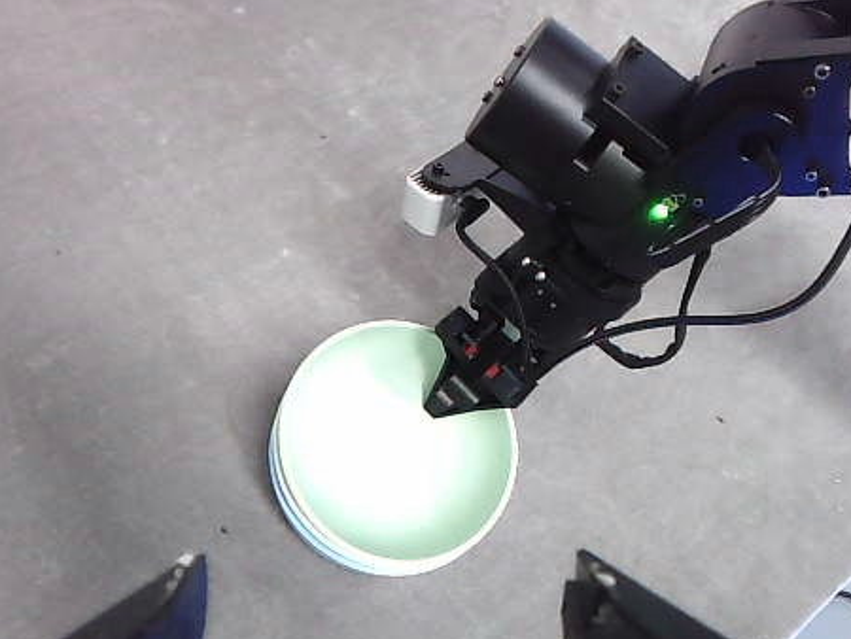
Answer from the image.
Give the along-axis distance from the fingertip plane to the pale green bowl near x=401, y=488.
Something like 0.351 m.
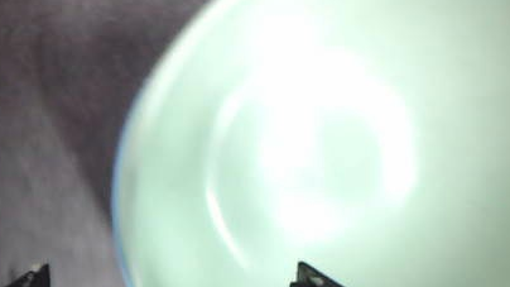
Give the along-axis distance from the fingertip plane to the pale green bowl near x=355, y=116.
Something like 0.099 m.
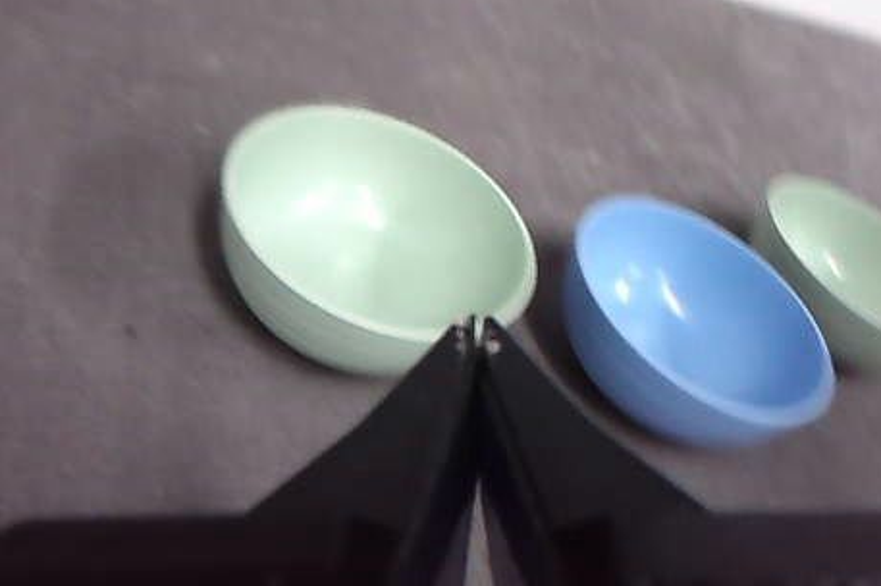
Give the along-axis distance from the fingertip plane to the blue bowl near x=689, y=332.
Something like 0.292 m.
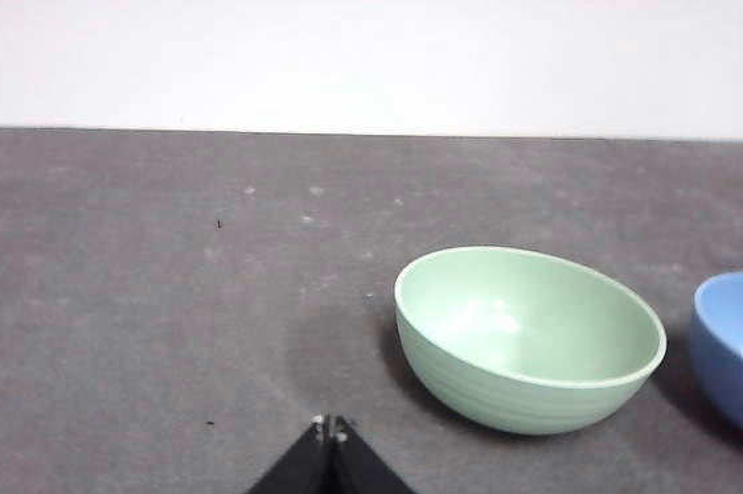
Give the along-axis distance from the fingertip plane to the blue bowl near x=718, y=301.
Something like 0.222 m.
